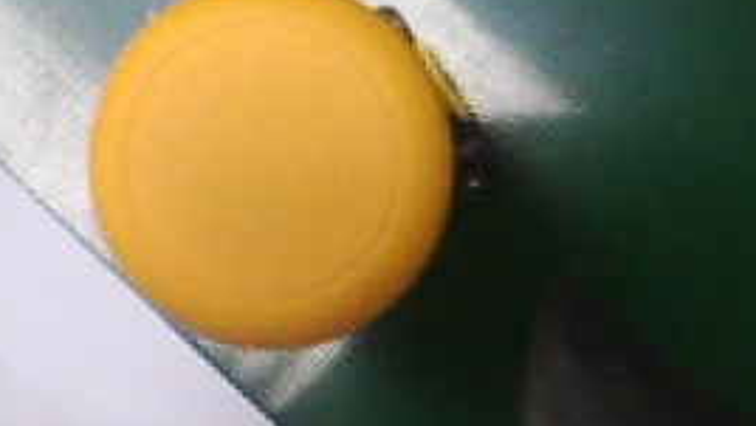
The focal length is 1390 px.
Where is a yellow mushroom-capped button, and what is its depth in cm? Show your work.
Location: (269, 142)
Edges: (91, 163), (452, 163)
Span in the image = 452 - 91 = 361 px
Real span: about 3.3 cm
Depth = focal length * real span / span in the image = 1390 * 3.3 / 361 = 12.7 cm
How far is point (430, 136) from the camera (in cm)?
12.4
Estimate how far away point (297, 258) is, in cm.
12.4
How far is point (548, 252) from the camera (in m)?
0.21
